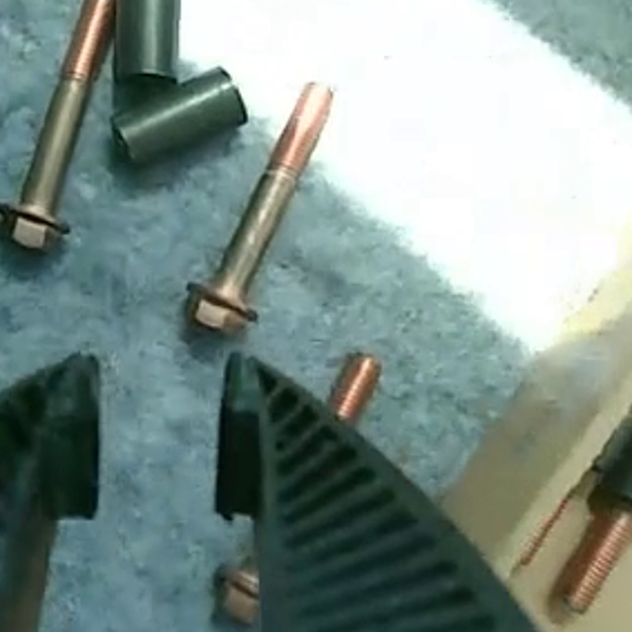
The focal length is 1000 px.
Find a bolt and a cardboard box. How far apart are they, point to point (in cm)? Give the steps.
Bolt: at (264, 206), depth: about 26.9 cm
Cardboard box: at (599, 311), depth: about 26.9 cm
Difference across the image: about 9.3 cm
Depth difference = 26.9 - 26.9 = 0.0 cm
Total distance = sqrt(difference across the image^2 + depth difference^2) = sqrt(9.3^2 + 0.0^2) = 9.3 cm
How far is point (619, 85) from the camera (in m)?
0.291
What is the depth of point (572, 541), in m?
0.270
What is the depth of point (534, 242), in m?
0.283
